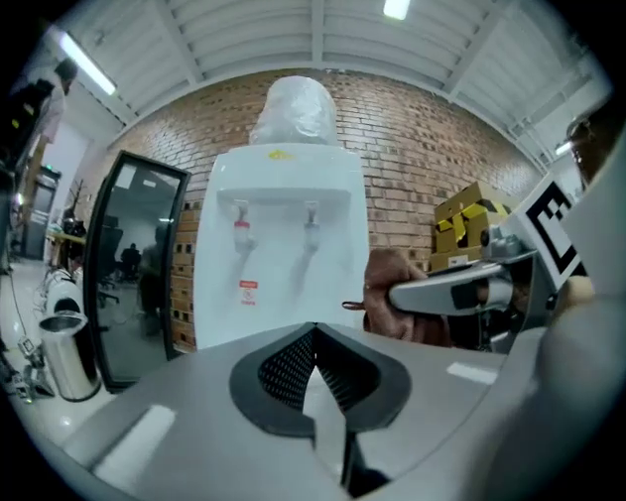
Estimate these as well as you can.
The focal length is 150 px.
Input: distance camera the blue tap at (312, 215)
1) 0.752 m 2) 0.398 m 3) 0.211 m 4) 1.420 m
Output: 3
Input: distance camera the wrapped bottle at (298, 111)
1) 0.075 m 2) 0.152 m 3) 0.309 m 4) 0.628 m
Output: 3
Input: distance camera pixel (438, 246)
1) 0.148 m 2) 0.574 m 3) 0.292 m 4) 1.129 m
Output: 2
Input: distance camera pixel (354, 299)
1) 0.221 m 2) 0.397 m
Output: 1
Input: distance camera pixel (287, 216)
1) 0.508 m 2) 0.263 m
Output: 2
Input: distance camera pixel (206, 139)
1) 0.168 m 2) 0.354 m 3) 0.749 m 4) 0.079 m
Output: 3
